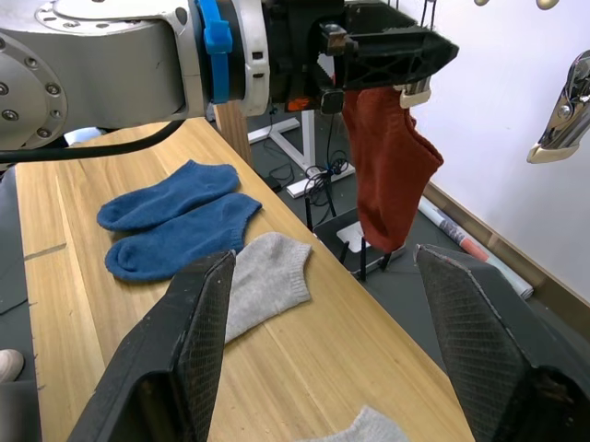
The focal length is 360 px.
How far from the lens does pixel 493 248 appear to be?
1.115 m

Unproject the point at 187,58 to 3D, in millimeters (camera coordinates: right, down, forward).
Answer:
(-52, -77, 168)

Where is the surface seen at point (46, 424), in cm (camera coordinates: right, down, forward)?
(-20.3, 16.6, 28.8)

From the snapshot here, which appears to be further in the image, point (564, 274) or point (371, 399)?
point (564, 274)

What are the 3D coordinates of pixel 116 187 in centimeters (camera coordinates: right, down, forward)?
(-25.7, -4.7, 50.7)

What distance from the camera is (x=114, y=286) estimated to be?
1.256 feet

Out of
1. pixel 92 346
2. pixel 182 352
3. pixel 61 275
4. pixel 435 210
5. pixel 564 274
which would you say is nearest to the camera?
pixel 182 352

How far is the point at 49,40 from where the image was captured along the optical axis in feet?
0.471

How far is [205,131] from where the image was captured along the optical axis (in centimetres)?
60.4

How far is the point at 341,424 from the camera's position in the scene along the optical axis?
272mm

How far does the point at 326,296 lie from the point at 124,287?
0.215 metres

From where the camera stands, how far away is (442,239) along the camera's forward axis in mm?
1197

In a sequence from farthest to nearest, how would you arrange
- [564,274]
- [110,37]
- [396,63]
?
[564,274], [396,63], [110,37]

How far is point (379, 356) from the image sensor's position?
309 millimetres

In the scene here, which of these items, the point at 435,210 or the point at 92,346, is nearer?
the point at 92,346

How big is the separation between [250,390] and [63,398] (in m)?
0.161

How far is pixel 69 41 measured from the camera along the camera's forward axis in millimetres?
146

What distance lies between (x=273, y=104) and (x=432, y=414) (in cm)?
25.5

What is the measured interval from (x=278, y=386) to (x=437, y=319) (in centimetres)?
23.7

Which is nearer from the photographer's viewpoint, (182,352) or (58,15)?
(182,352)

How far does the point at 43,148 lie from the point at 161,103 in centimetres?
6.0

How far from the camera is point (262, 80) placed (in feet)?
0.605

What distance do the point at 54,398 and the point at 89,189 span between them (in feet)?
0.977
